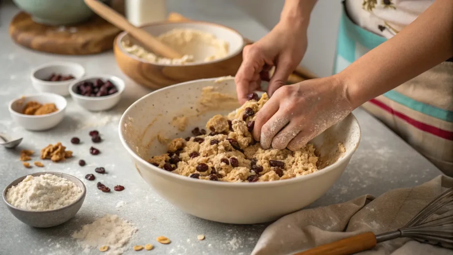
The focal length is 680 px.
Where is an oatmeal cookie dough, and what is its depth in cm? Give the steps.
Pixel: (233, 152)
Edges: (149, 159), (314, 153)
Apparent span = sqrt((314 - 149)^2 + (159 - 153)^2) = 165 px
Physical span: about 21.1 cm
Distance from the camera = focal length * physical span / apparent span = 680 * 21.1 / 165 = 87.0 cm
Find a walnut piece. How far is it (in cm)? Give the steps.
Pixel: (55, 152)
Edges: (40, 152), (72, 152)
Apparent span = 72 - 40 = 32 px
Physical span: about 4.4 cm
Distance from the camera = focal length * physical span / apparent span = 680 * 4.4 / 32 = 93.5 cm
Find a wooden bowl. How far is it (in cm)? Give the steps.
Pixel: (179, 71)
Edges: (117, 64), (242, 50)
Apparent span = sqrt((242 - 117)^2 + (64 - 50)^2) = 126 px
Physical span: about 20.7 cm
Distance from the camera = focal length * physical span / apparent span = 680 * 20.7 / 126 = 111.7 cm
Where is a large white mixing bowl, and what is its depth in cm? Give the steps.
Pixel: (224, 193)
Edges: (119, 131), (331, 185)
Apparent span = sqrt((331 - 119)^2 + (185 - 131)^2) = 219 px
Physical span: about 25.6 cm
Distance from the camera = focal length * physical span / apparent span = 680 * 25.6 / 219 = 79.5 cm
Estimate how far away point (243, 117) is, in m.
0.905
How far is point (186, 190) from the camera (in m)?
0.764
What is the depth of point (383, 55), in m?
0.792
